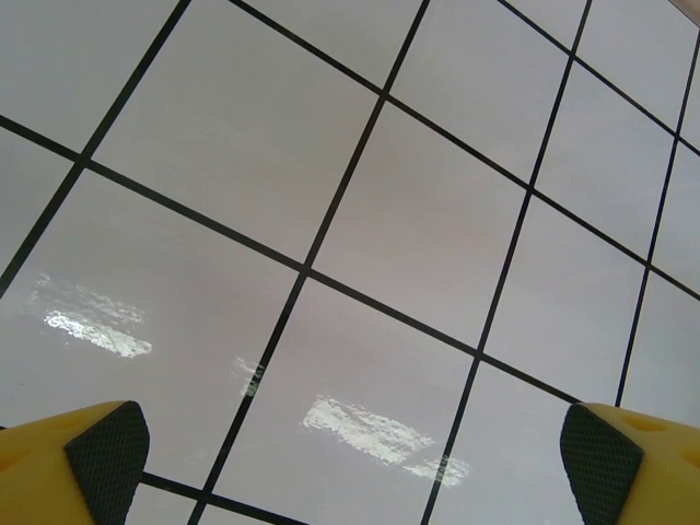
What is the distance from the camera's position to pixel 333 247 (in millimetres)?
201

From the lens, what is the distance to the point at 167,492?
0.165 metres

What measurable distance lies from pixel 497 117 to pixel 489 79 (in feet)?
0.075

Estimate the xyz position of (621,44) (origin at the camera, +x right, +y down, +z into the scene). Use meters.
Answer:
(0.185, -0.149, 0.289)

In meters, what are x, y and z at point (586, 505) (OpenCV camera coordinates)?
(0.048, 0.048, 0.086)

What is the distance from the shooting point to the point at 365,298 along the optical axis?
20.3cm

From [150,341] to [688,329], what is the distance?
31.7 centimetres

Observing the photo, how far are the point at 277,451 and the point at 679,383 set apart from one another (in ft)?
0.829

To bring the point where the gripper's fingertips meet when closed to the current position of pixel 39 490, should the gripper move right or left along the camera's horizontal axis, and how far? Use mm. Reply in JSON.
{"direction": "left", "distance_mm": 48}

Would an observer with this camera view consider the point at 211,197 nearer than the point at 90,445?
No

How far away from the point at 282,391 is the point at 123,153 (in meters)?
0.119

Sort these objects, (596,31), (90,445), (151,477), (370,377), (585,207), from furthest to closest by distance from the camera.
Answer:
(596,31) > (585,207) > (370,377) > (151,477) > (90,445)

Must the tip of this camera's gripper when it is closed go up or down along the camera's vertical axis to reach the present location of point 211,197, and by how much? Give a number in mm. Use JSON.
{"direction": "up", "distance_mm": 63}

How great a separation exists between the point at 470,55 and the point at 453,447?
21.1 cm

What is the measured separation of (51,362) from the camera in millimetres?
158

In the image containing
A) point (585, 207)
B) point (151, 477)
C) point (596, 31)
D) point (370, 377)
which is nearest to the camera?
point (151, 477)

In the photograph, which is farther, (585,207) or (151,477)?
(585,207)

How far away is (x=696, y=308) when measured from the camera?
0.282m

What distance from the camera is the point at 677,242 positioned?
28.3cm

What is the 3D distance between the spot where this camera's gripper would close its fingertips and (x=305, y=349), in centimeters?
9.9

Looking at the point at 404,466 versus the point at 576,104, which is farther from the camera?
the point at 576,104

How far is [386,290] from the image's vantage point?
208 millimetres

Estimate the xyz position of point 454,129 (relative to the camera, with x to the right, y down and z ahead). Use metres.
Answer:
(0.057, -0.073, 0.233)

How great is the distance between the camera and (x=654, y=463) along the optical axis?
6.7 cm

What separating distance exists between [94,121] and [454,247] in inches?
6.78

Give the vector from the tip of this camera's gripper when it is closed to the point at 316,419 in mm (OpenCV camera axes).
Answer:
(-15, 33, 95)

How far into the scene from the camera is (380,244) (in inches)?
8.25
